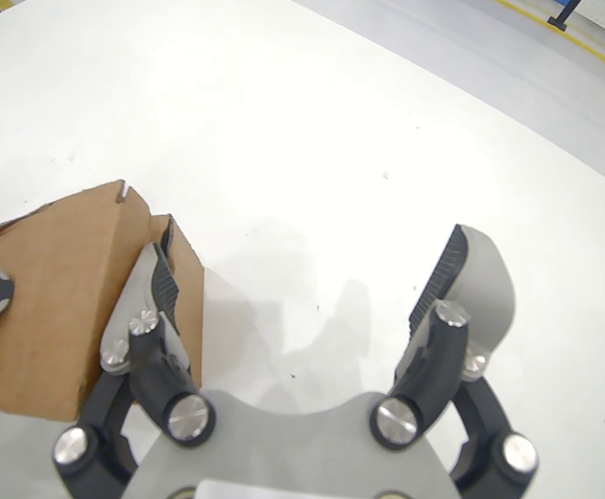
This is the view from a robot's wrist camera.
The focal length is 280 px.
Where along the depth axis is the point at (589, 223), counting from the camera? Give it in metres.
0.279
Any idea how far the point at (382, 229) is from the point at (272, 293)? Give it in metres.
0.108
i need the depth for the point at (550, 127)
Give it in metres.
1.416
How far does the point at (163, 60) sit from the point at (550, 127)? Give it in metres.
1.894
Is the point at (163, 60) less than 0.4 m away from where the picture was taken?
yes
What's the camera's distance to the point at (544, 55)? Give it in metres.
1.697
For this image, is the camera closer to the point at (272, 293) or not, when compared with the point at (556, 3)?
yes
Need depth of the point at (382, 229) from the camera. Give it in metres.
0.242
